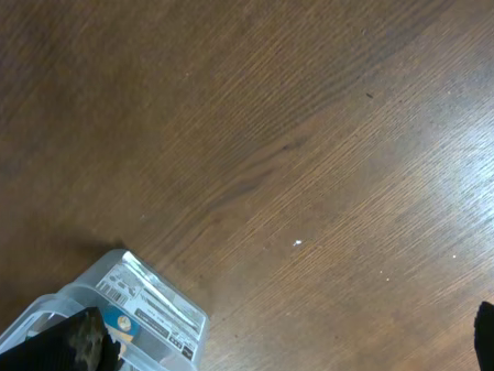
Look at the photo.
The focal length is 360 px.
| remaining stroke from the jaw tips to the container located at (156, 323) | 133 millimeters |
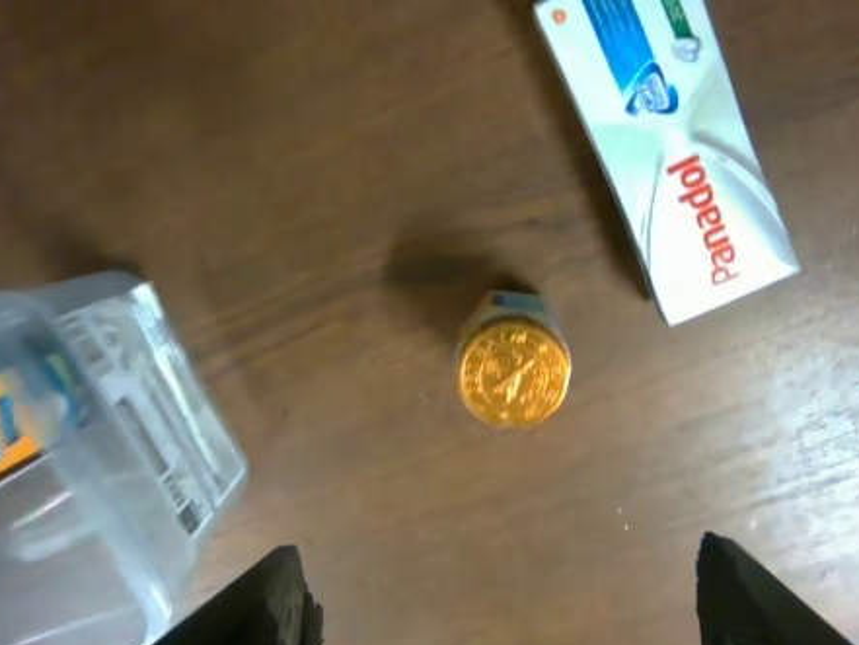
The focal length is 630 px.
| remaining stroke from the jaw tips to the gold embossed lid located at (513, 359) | 125 millimeters |
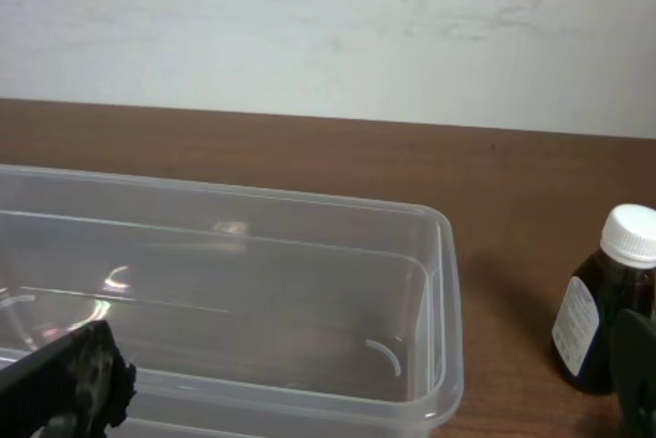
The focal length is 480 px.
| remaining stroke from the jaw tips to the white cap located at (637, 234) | 128 millimeters |
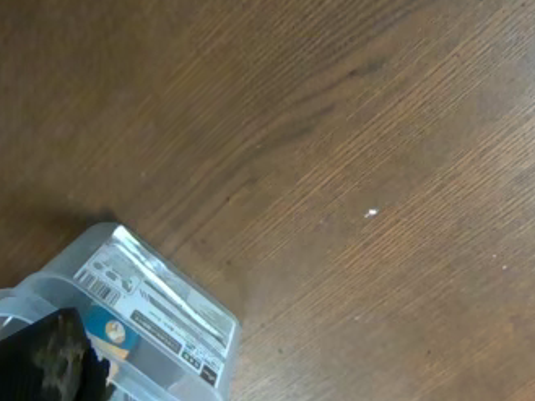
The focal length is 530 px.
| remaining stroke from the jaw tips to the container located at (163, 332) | 133 millimeters |
